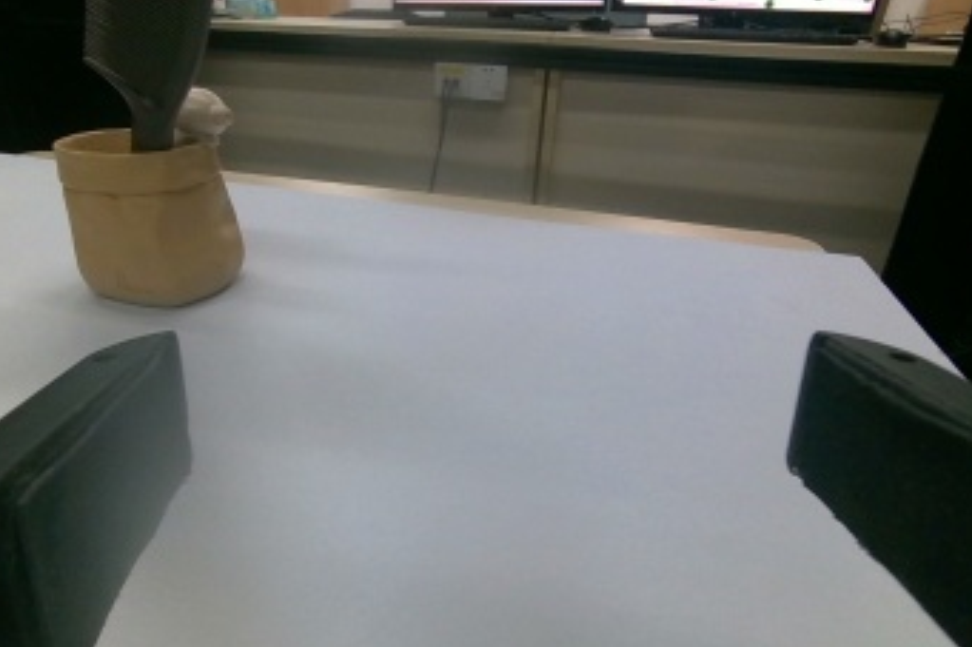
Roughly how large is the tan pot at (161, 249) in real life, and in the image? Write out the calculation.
Physical size ≈ 7.6 cm
Opposite edges: (73, 231), (227, 199)
Size in pixels = √((227 - 73)² + (231 - 199)²) = 157 px
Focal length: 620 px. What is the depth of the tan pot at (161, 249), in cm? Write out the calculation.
Distance from the camera = focal length · physical size / size in pixels = 620 · 7.6 / 157 = 30.0 cm
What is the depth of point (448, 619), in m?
0.162
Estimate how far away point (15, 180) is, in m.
0.509
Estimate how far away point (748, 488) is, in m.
0.206
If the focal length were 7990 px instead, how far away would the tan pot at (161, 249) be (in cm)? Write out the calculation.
Distance from the camera = focal length · physical size / size in pixels = 7990 · 7.6 / 157 = 386.8 cm
